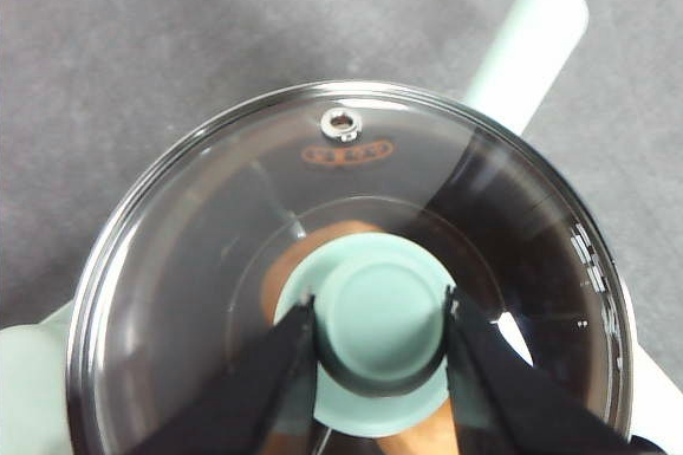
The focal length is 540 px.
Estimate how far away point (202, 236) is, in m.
0.171
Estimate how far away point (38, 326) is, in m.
0.212
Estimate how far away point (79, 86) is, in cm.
32.7
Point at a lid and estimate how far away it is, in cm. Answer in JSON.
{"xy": [444, 197], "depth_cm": 18.6}
